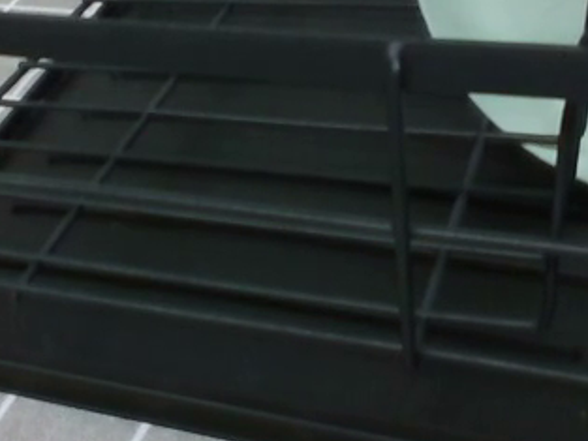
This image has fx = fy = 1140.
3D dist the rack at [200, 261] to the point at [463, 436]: 0.111 meters.
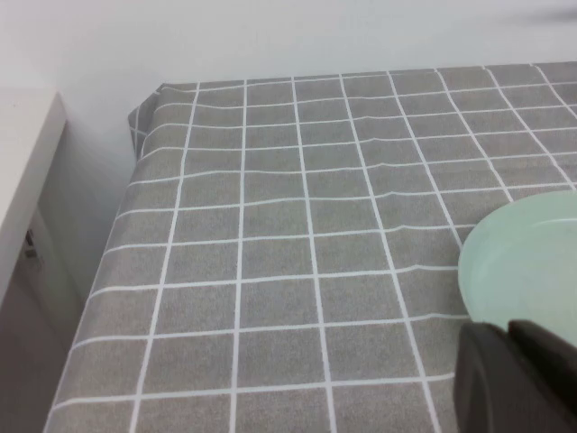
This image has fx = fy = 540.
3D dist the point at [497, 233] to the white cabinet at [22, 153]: 0.380 meters.
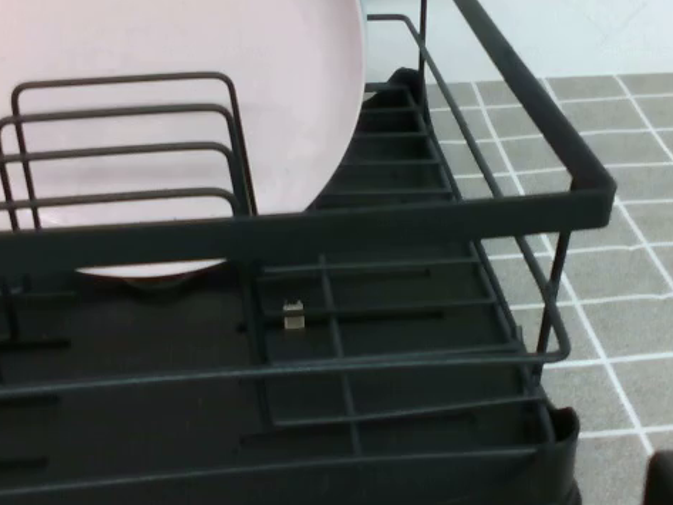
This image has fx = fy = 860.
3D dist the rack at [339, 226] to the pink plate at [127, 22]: 0.176 meters.
